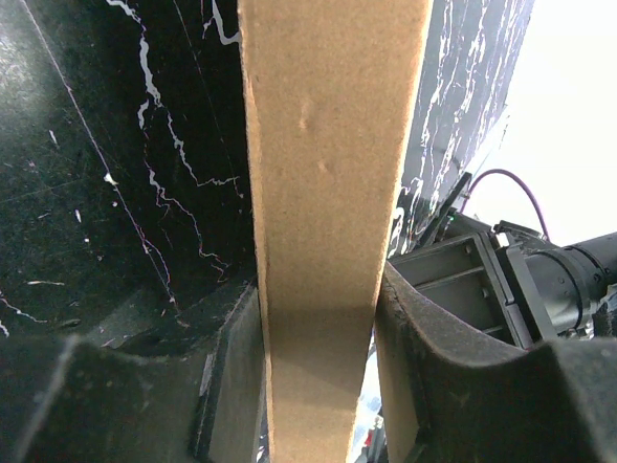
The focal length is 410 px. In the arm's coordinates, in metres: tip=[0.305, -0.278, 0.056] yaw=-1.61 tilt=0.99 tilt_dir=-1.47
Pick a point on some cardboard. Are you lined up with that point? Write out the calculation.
Cardboard: pixel (335, 28)
Where the gripper would land if lowered straight down: (233, 219)
Gap right in the image ~ -0.018 m, ignoring height (the point only appears right of the landing spot because of the viewpoint)
Gap up in the image ~ 0.091 m
Image right, in the arm's axes = (cos(yaw), sin(yaw)) = (cos(-1.61), sin(-1.61)) = (-0.039, -0.999)
Image up, in the arm's axes = (-sin(yaw), cos(yaw)) = (0.999, -0.039)
Move = gap right * image right + gap up * image up = -0.018 * (-0.039, -0.999) + 0.091 * (0.999, -0.039) = (0.092, 0.014) m
Target = tip + move = (0.305, -0.278) + (0.092, 0.014) = (0.397, -0.264) m
Distance to move = sqrt(0.092**2 + 0.014**2) = 0.093 m
Lined up (within 0.02 m)? 0.093 >= 0.02, so no
